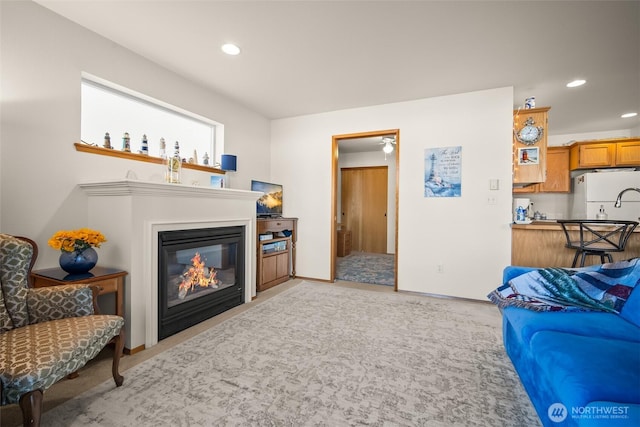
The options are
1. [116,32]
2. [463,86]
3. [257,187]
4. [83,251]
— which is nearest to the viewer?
[83,251]

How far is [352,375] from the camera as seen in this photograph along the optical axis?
1.76 meters

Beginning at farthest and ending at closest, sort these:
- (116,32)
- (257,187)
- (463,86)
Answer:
(257,187) → (463,86) → (116,32)

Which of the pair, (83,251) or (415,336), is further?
(415,336)

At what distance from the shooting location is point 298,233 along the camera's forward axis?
4383 millimetres

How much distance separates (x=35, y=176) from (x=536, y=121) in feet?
16.0

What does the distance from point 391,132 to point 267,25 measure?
2.20 m

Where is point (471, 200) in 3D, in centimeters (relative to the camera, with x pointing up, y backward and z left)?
(16, -337, -192)

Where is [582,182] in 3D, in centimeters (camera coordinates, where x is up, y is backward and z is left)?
(51, -439, -433)

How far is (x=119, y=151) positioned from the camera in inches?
95.0

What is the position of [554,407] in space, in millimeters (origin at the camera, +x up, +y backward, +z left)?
(-781, -1071, -944)

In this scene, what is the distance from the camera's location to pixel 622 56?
100.0 inches

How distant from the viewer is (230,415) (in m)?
1.41

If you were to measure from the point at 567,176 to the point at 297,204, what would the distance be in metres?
4.79

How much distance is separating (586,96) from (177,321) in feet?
17.8

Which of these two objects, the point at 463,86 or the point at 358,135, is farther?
the point at 358,135

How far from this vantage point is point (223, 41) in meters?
2.37

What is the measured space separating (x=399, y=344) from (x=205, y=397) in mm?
1461

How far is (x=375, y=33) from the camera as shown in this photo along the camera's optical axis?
225cm

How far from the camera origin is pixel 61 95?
2.09 meters

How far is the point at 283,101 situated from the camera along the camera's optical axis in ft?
12.3

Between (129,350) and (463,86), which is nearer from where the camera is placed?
(129,350)

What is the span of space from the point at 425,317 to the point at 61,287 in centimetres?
296
